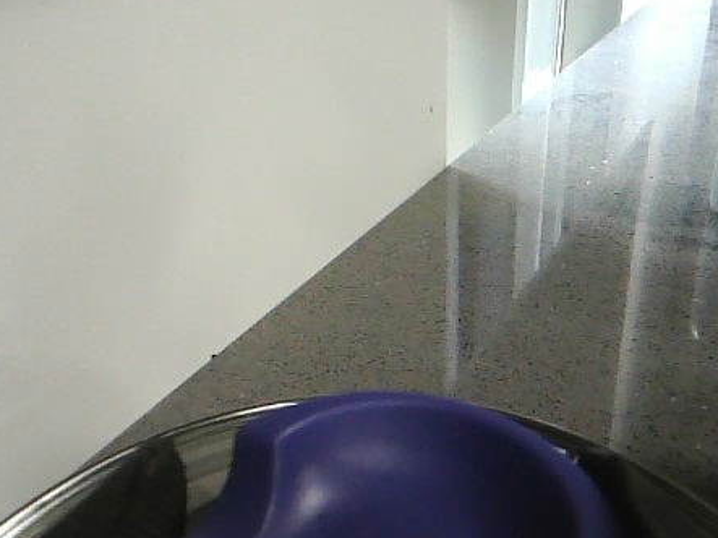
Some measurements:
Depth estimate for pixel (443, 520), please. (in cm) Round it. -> 9 cm.
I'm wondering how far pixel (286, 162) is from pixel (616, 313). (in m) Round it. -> 0.23 m.
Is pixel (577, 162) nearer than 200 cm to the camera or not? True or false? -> True.
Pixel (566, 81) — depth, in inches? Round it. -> 38 in.
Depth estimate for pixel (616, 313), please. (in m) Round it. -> 0.51 m.
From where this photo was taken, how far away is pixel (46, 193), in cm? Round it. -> 36 cm.
